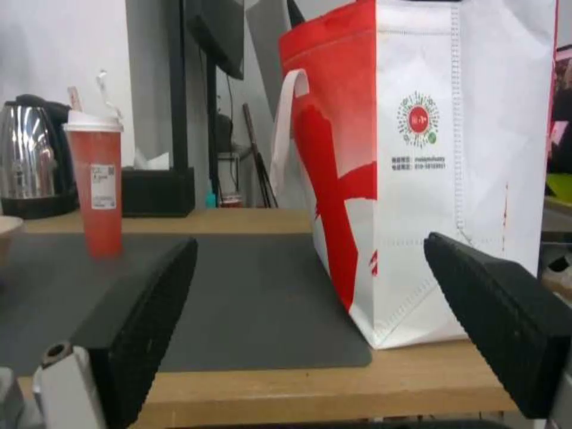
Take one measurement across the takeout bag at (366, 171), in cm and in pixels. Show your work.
True span: about 30.3 cm
Opposite edges: (270, 168), (544, 177)
Apparent span = sqrt((544 - 270)^2 + (177 - 168)^2) = 274 px
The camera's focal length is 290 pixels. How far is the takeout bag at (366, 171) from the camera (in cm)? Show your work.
Distance from the camera = focal length * true span / apparent span = 290 * 30.3 / 274 = 32.1 cm
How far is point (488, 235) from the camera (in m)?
0.30
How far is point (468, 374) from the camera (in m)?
0.26
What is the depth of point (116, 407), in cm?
7.1
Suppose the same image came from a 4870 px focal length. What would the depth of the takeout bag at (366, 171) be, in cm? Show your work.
Distance from the camera = focal length * true span / apparent span = 4870 * 30.3 / 274 = 538.5 cm
